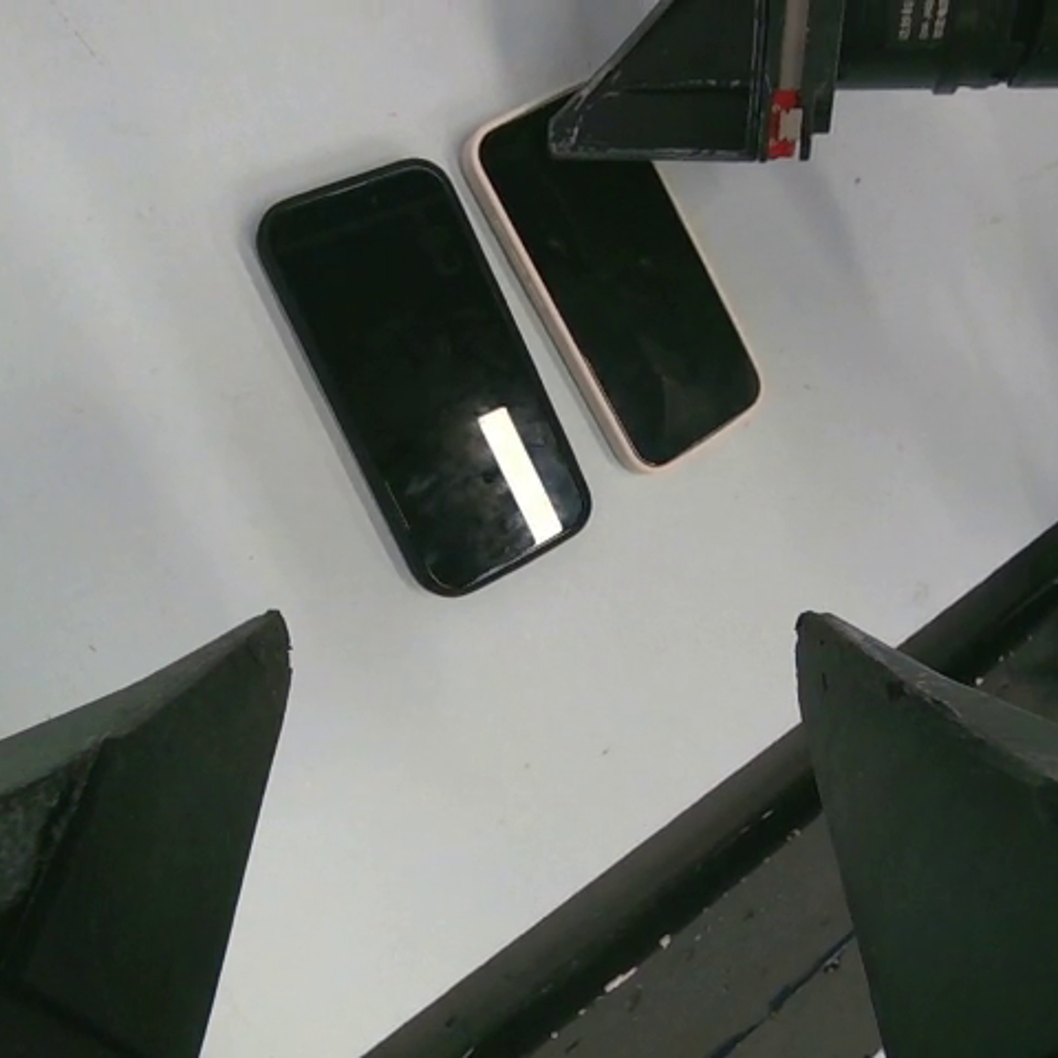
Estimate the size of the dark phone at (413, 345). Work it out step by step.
Real span ≈ 15.0 cm
Edges: (338, 184), (517, 564)
Apparent span = √((517 - 338)² + (564 - 184)²) = 420 px
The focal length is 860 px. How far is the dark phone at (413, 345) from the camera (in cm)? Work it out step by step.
Depth = focal length · real span / apparent span = 860 · 15.0 / 420 = 30.7 cm
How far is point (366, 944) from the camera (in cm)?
31.0
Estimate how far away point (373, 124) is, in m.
0.315
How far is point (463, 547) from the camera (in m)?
0.316
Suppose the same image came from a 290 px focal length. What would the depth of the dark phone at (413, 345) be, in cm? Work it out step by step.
Depth = focal length · real span / apparent span = 290 · 15.0 / 420 = 10.4 cm
